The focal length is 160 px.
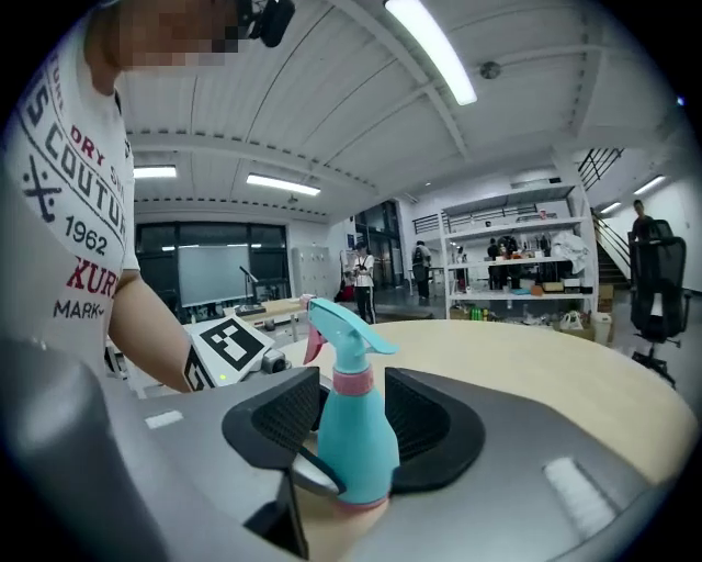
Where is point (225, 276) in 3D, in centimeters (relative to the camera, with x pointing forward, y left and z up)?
(320.1, 283.4, 20.7)

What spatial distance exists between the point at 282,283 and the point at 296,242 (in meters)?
1.12

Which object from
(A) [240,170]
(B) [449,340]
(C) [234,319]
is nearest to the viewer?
(C) [234,319]

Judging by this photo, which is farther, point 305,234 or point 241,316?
point 305,234

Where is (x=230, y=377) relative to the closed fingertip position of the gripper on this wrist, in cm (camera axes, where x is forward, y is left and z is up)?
(0.0, 9.1, -2.2)

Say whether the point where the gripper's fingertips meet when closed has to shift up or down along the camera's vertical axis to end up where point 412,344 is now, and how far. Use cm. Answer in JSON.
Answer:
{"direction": "down", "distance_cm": 13.2}

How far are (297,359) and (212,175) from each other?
318.1 cm

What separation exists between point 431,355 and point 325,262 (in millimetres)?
3855

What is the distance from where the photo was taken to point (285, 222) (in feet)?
12.54

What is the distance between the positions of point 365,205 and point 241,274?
10.809 ft

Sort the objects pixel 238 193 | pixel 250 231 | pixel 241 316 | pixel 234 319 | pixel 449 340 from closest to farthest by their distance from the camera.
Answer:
pixel 234 319 → pixel 449 340 → pixel 241 316 → pixel 238 193 → pixel 250 231

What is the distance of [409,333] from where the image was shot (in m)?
0.58

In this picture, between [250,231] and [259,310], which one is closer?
[259,310]

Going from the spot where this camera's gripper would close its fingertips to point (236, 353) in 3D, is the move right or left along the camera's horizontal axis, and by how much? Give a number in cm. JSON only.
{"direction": "left", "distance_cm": 10.1}

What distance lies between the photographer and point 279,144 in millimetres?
1693

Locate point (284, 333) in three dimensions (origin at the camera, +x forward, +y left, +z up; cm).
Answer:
(302.5, 129.8, -93.2)

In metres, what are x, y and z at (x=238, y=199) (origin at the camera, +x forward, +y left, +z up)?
(2.803, 2.327, 1.775)

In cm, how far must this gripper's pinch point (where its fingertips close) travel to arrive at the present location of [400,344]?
44.6

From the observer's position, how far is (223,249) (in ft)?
10.36

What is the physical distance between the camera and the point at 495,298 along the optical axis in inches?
64.55

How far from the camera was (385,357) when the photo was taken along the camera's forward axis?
17.11 inches

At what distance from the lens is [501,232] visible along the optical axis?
168.4 centimetres

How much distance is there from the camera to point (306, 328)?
317.5cm

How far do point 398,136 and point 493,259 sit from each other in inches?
81.91

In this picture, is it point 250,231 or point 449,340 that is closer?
point 449,340

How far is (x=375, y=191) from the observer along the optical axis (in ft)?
10.48

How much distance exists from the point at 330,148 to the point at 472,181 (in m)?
6.19
